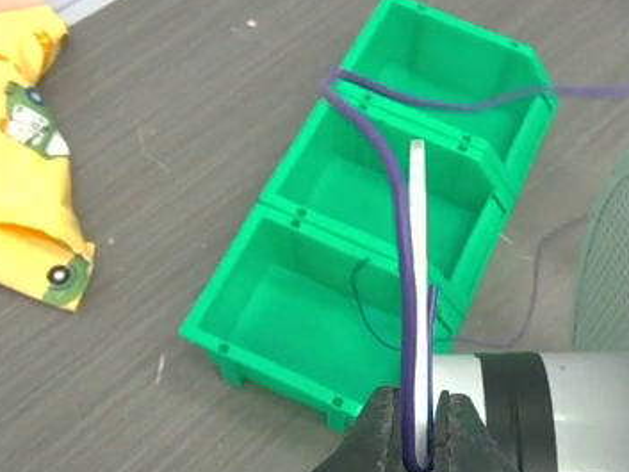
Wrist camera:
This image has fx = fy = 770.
greater camera distance (pixel (173, 146), pixel (266, 211))	pixel (173, 146)
pixel (533, 262) depth value (metres)	0.66
point-to-point distance pixel (540, 130)–pixel (173, 146) (metres)	0.33
lens-to-pixel (522, 63) distance (metres)	0.68
pixel (111, 353) z-depth (metres)	0.64
pixel (540, 130) range from camera (metres)	0.69
pixel (0, 414) z-depth (metres)	0.61
